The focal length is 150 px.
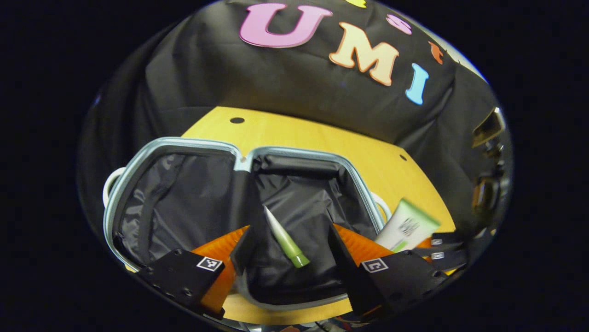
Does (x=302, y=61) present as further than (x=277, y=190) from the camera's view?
Yes

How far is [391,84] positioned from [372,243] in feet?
2.369

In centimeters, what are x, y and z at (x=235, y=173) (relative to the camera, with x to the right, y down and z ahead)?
(-8.8, 0.8, 20.9)

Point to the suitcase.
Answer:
[138, 184]

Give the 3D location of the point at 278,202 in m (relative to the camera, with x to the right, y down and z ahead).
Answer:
(-0.028, 0.069, 0.256)

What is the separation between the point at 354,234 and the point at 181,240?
8.38 inches

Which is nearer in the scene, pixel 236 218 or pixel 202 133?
pixel 236 218

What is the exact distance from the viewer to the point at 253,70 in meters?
0.409

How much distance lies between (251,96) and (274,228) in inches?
21.00

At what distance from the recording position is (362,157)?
50.3 centimetres

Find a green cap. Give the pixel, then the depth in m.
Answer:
(283, 237), 0.189 m

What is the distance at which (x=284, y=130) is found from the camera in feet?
1.601

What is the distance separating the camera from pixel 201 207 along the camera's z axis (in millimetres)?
179

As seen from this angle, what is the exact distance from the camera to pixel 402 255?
0.196 ft

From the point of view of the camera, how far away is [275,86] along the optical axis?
47.2 cm

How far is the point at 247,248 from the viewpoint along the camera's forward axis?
110 mm

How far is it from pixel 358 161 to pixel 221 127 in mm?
468

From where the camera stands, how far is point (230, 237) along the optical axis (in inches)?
4.24

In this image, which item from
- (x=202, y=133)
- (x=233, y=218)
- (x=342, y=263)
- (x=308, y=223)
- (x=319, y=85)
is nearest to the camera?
(x=342, y=263)
